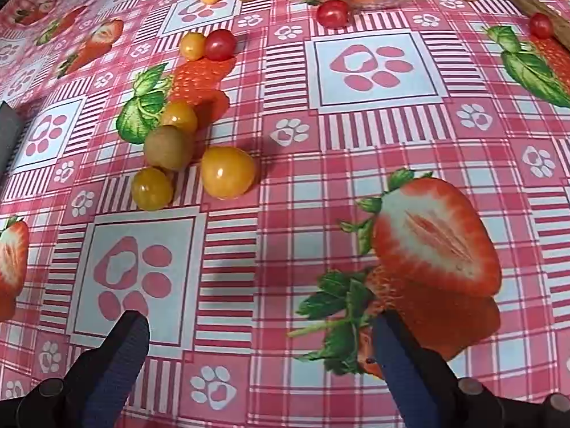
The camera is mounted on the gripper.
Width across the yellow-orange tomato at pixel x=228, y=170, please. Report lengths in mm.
24mm
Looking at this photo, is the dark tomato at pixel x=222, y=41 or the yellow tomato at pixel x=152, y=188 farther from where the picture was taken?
the dark tomato
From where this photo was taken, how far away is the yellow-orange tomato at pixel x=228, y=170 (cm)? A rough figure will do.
15cm
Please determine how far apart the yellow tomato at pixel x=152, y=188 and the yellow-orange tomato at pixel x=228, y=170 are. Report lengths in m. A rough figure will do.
0.04m
